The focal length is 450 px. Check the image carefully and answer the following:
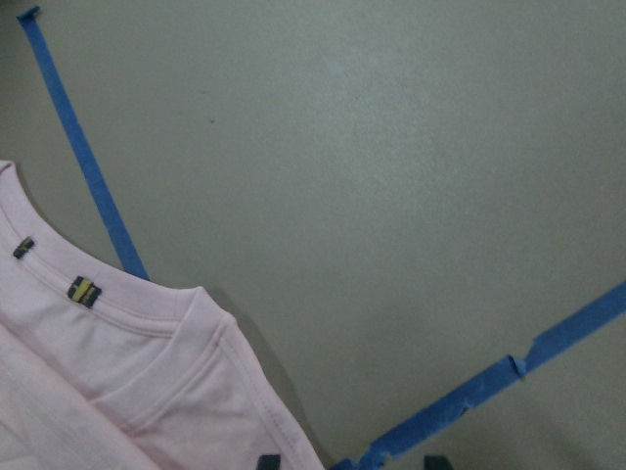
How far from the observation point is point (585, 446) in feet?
0.557

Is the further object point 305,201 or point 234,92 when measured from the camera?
point 234,92

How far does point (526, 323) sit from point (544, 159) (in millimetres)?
77

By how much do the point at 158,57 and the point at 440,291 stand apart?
21.5cm

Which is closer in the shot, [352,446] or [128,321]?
[352,446]

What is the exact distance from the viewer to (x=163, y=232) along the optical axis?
0.778 feet

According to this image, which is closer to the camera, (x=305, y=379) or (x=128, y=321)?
(x=305, y=379)

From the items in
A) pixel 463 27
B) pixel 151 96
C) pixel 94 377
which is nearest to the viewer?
pixel 94 377

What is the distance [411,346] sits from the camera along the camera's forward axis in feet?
0.637

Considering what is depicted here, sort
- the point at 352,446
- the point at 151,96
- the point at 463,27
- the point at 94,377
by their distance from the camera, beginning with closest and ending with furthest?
the point at 352,446 < the point at 94,377 < the point at 463,27 < the point at 151,96

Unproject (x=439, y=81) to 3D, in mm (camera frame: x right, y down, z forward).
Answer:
(64, -78, 232)

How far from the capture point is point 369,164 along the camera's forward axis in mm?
226

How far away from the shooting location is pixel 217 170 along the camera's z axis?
242mm

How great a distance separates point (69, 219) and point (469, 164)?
0.705 ft

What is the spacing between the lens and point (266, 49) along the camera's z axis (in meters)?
0.262

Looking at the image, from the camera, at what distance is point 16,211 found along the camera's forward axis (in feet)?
0.856

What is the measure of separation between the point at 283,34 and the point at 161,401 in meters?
0.207

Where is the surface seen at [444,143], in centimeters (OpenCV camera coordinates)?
(6.4, -4.4, 22.1)

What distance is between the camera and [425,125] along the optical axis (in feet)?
0.742

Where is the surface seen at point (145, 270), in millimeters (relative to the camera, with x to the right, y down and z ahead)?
(-87, 19, 233)

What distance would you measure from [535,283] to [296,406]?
115 mm

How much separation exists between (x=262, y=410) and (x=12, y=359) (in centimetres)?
13.6

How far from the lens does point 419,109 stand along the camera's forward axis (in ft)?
0.754
